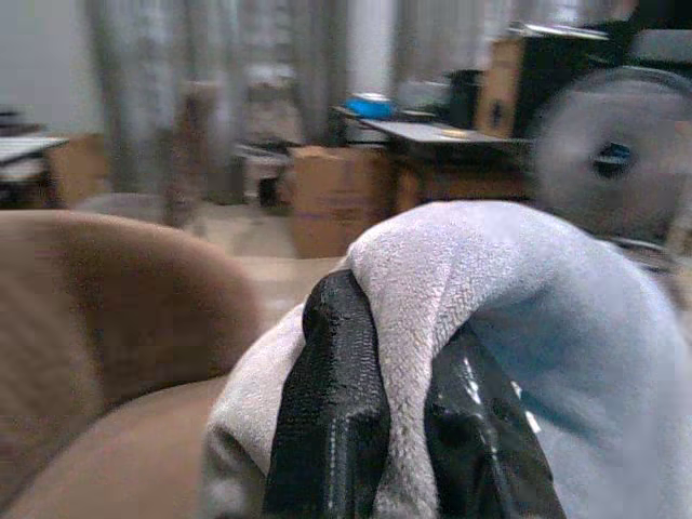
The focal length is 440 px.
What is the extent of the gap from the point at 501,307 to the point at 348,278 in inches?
1.27

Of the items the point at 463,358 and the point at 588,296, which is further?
the point at 588,296

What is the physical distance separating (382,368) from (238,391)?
1.91 inches

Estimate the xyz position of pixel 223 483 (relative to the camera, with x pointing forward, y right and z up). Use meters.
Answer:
(0.094, -0.027, -0.048)

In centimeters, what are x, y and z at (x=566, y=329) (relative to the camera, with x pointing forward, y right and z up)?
(9.6, 4.7, -1.5)

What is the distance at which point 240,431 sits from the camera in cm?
9.0

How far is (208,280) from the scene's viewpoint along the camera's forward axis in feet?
2.587

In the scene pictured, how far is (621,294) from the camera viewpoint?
10.1 cm

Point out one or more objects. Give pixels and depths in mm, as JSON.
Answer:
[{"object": "grey fabric", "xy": [509, 315], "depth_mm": 93}]

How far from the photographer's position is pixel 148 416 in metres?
0.725

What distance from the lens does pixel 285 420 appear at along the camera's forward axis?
0.197 ft

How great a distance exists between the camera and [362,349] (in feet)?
0.212

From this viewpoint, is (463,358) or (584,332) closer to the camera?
(463,358)

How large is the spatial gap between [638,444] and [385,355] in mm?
77

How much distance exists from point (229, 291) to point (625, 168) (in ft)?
3.443

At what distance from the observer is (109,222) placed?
750 mm

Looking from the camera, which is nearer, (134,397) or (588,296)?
(588,296)

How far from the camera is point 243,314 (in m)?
0.831
